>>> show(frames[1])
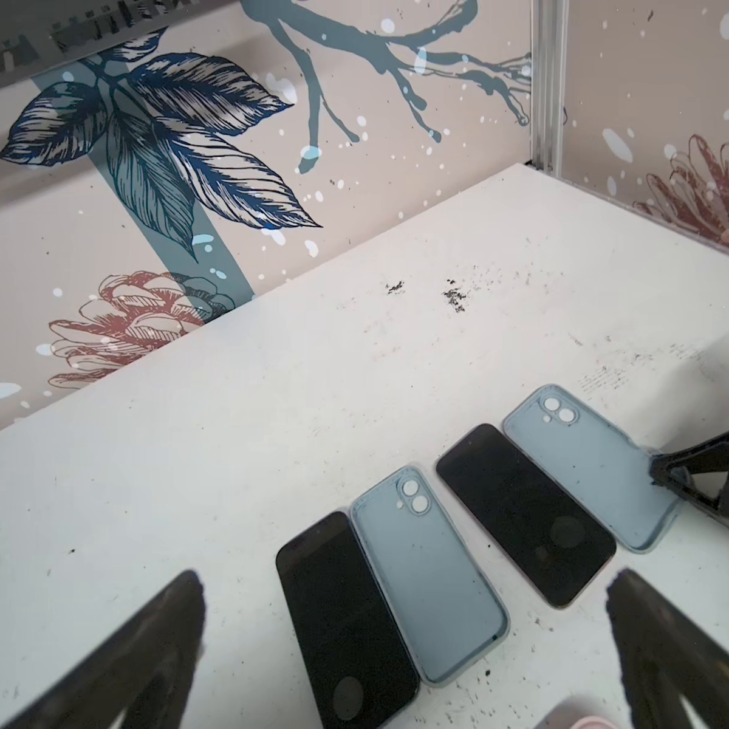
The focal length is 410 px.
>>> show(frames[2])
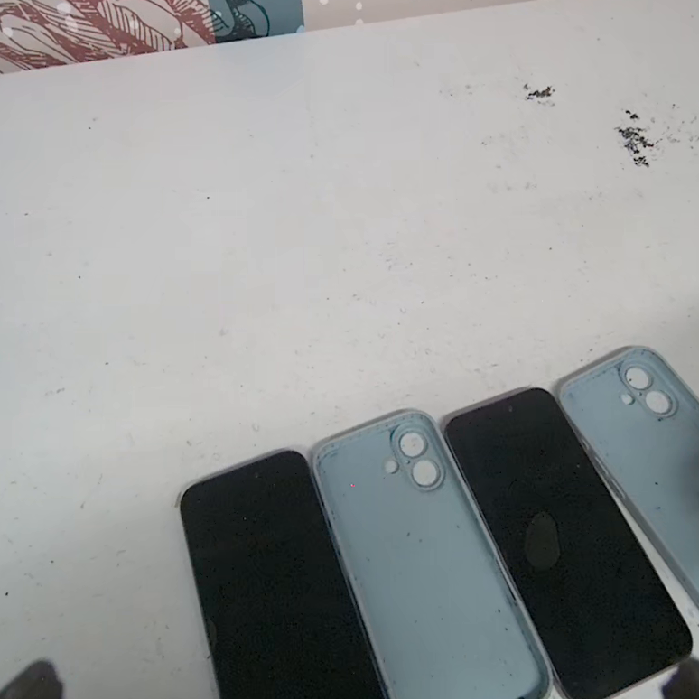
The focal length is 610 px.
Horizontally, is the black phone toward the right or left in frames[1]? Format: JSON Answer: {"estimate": "right"}
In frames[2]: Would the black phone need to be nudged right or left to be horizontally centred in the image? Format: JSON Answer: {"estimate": "left"}
